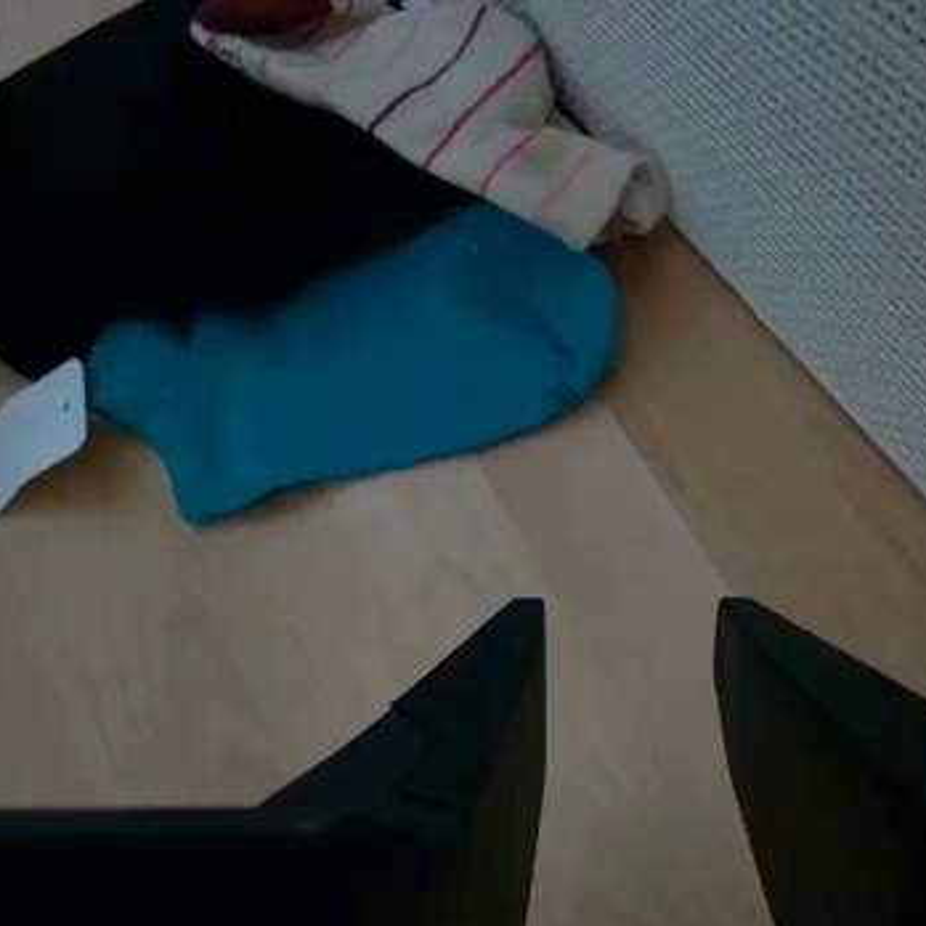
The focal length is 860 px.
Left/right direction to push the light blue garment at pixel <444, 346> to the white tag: left.
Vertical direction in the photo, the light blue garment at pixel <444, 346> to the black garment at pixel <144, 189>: up.
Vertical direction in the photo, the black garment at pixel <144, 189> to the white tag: down.
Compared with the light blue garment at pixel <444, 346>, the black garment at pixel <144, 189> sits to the left in the photo.
